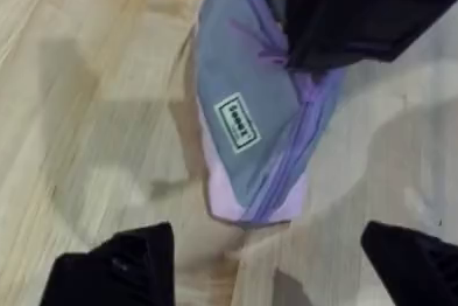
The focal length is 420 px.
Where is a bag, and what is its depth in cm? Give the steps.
Position in the image: (267, 104)
Edges: (199, 109), (335, 103)
Span in the image = sqrt((335 - 199)^2 + (109 - 103)^2) = 136 px
Real span ≈ 9.7 cm
Distance from the camera = focal length * real span / span in the image = 420 * 9.7 / 136 = 30.0 cm
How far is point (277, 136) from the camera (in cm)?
27.2
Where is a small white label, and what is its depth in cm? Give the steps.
Position in the image: (231, 110)
Edges: (223, 129), (250, 117)
Span in the image = sqrt((250 - 223)^2 + (129 - 117)^2) = 30 px
Real span ≈ 2.0 cm
Distance from the camera = focal length * real span / span in the image = 420 * 2.0 / 30 = 28.0 cm
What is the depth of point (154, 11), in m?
0.395
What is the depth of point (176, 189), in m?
0.327
